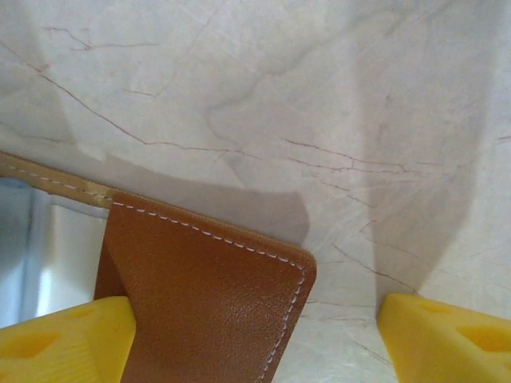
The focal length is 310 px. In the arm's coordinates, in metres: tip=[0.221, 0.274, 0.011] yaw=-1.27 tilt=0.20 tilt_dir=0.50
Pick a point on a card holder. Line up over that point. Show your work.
Card holder: pixel (217, 290)
Spot straight below the gripper: (256, 310)
Gap right in the image ≈ -0.010 m
Gap up in the image ≈ 0.011 m
Image right, in the arm's axes = (cos(yaw), sin(yaw)) = (cos(-1.27), sin(-1.27)) = (0.296, -0.955)
Image up, in the arm's axes = (-sin(yaw), cos(yaw)) = (0.955, 0.296)
Move = gap right × image right + gap up × image up = -0.010 × (0.296, -0.955) + 0.011 × (0.955, 0.296) = (0.008, 0.013) m
Goal = tip + move = (0.221, 0.274) + (0.008, 0.013) = (0.229, 0.287) m
Length of the move = √(0.008² + 0.013²) = 0.015 m
Lined up before the move (within 0.02 m)? 0.015 < 0.02, so yes
